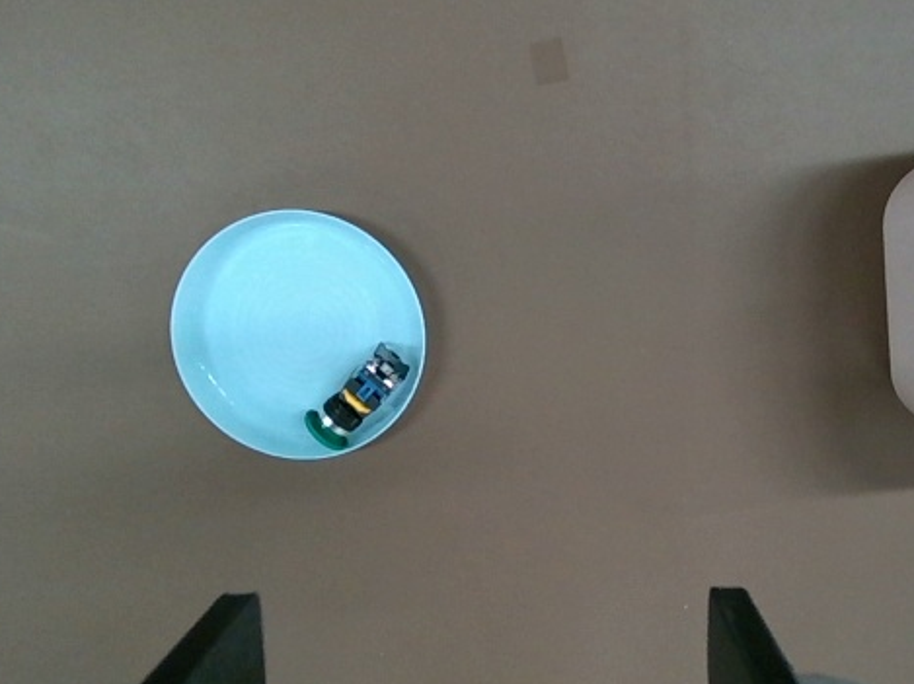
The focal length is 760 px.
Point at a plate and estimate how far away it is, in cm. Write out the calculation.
Pixel: (287, 301)
Endpoints: (170, 335), (425, 335)
Span in the image = 425 − 170 = 255 px
Physical span ≈ 18.7 cm
Depth = focal length × physical span ÷ span in the image = 760 × 18.7 ÷ 255 = 55.7 cm
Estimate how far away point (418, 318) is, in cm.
55.0
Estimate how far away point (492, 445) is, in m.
0.58
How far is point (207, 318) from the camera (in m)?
0.56
